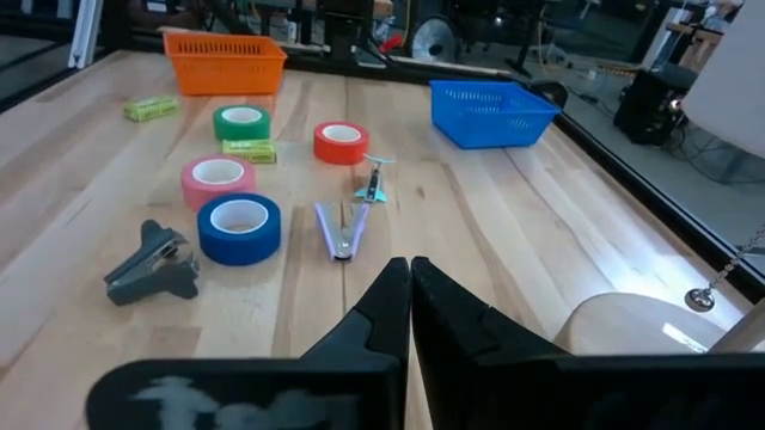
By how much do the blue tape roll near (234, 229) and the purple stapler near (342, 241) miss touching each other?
Approx. 31mm.

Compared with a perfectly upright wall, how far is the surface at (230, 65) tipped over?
Approx. 6°.

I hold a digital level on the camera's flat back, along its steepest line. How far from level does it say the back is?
Approx. 54°.

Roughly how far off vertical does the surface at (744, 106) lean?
Approx. 22°.

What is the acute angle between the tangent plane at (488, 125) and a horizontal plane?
Approx. 90°.

